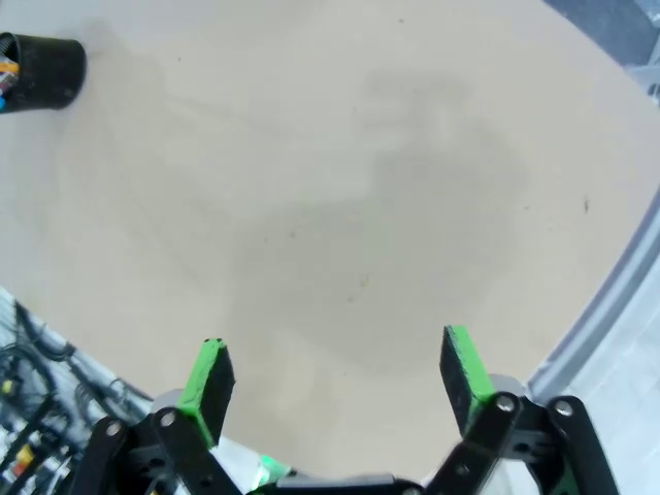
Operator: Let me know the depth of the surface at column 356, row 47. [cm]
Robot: 27.7 centimetres
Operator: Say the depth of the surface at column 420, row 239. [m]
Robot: 0.327 metres
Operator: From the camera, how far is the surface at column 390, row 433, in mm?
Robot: 408 millimetres
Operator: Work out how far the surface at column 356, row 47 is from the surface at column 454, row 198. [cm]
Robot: 15.4 centimetres
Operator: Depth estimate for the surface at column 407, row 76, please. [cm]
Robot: 28.1 centimetres
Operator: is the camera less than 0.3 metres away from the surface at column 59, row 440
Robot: no
